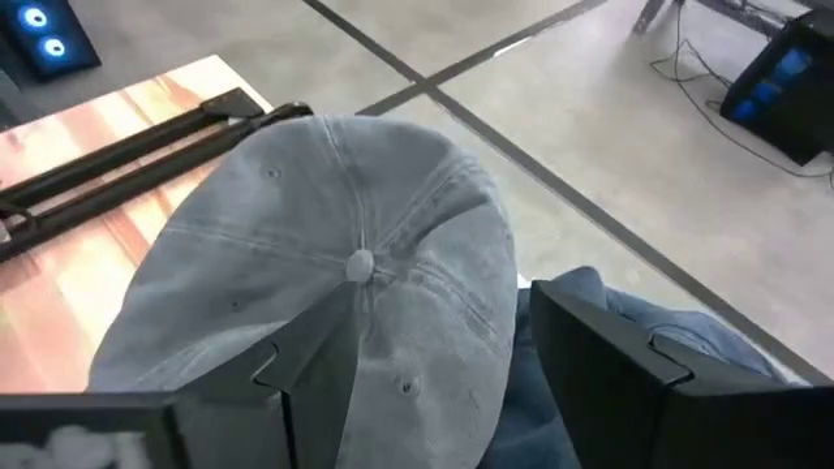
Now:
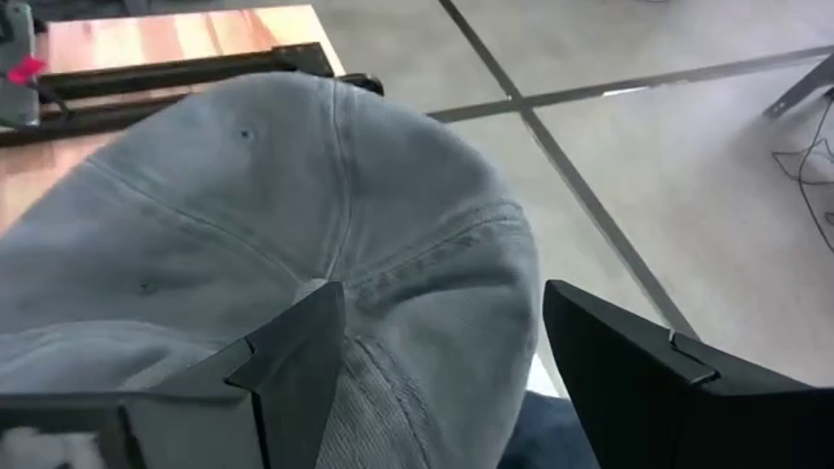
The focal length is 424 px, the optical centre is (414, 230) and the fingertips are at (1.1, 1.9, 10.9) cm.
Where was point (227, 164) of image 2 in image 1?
[266, 198]
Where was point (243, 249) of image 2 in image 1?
[294, 255]
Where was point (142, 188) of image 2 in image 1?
[220, 231]
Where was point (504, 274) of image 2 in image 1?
[480, 199]
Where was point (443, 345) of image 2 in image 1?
[463, 250]
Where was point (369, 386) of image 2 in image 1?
[431, 285]
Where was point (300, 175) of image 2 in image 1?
[318, 188]
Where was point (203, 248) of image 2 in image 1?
[268, 262]
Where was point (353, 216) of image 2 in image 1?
[365, 203]
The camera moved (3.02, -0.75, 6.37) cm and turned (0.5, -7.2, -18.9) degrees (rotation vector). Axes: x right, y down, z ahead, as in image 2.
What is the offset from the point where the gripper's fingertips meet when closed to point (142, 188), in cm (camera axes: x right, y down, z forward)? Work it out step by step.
Match in image 1: (220, 231)
Lens distortion: small
Without the rotation = (220, 231) rotated by (-0.5, 7.2, 18.9) degrees = (289, 183)
Parallax in x = 289 - 142 = 147 px
Pixels from centre = 289 - 414 = -125 px
Depth = (focal length * move right - pixels from centre * move ahead) / parallax = (424 * 3.02 - (-125) * 6.37) / 147 = (1280.48 - (-796.25)) / 147 = 2076.73 / 147 = 14.1 cm
Right of the camera = (x - centre x) * depth / focal length = (142 - 414) * 14.1 / 424 = -9.0 cm
Down from the camera = (y - centre y) * depth / focal length = (188 - 230) * 14.1 / 424 = -1.4 cm
Offset = (right, down, depth) - fingertips = (-9.0, -1.4, 14.1) - (1.1, 1.9, 10.9) = (-10.1, -3.3, 3.2) cm
Between the fingers? no
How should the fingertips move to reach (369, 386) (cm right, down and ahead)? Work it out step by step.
Match in image 1: (431, 285)
Lens distortion: small
Without the rotation = (431, 285) rotated by (-0.5, 7.2, 18.9) degrees = (464, 301)
Parallax in x = 464 - 369 = 95 px
Pixels from centre = 464 - 414 = 50 px
Depth = (focal length * move right - pixels from centre * move ahead) / parallax = (424 * 3.02 - 50 * 6.37) / 95 = (1280.48 - 318.5) / 95 = 961.98 / 95 = 10.1 cm
Right of the camera = (x - centre x) * depth / focal length = (369 - 414) * 10.1 / 424 = -1.1 cm
Down from the camera = (y - centre y) * depth / focal length = (386 - 230) * 10.1 / 424 = 3.7 cm
Offset = (right, down, depth) - fingertips = (-1.1, 3.7, 10.1) - (1.1, 1.9, 10.9) = (-2.2, 1.8, -0.8) cm
Between the fingers? maybe
